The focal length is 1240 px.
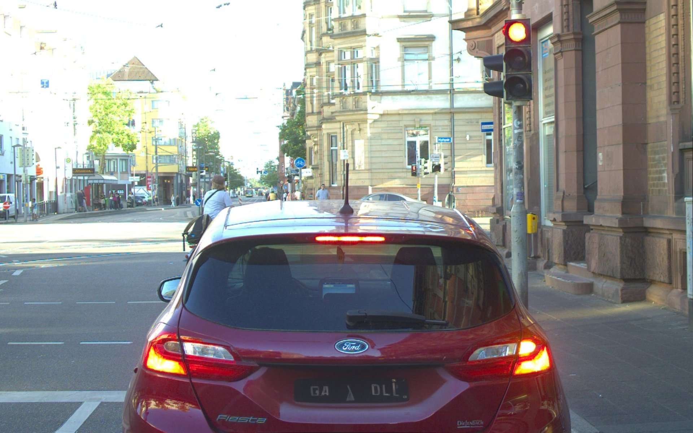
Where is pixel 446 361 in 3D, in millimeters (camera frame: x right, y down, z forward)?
(350, 508, 4237)

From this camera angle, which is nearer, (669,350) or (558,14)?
(669,350)

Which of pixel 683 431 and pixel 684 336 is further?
pixel 684 336

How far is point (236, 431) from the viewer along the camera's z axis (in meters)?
4.26

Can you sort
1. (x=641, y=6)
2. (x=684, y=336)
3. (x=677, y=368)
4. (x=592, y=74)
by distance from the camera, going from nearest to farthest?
(x=677, y=368)
(x=684, y=336)
(x=641, y=6)
(x=592, y=74)

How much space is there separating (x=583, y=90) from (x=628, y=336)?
626 centimetres

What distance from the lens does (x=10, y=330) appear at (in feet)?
44.1

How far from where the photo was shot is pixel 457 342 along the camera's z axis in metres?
4.25

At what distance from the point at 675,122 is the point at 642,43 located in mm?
1155

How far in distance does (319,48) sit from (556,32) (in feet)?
195

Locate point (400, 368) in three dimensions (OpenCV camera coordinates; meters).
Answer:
(0.19, 0.53, 4.24)

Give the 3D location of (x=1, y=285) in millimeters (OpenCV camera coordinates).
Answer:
(-5263, 1124, 19005)

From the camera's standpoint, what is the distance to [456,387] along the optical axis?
4.26 meters

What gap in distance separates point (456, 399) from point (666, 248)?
1037 centimetres

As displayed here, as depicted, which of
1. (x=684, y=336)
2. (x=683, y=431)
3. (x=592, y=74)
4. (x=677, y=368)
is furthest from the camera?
(x=592, y=74)

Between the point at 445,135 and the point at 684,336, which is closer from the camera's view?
the point at 684,336

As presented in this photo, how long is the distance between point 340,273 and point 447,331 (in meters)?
0.42

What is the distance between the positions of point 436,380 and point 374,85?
192 ft

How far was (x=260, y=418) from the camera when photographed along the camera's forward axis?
424 cm

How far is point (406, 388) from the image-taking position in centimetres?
427

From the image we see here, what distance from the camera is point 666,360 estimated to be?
10.1 meters

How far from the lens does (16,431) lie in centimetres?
786

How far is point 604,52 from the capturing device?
17.3 m
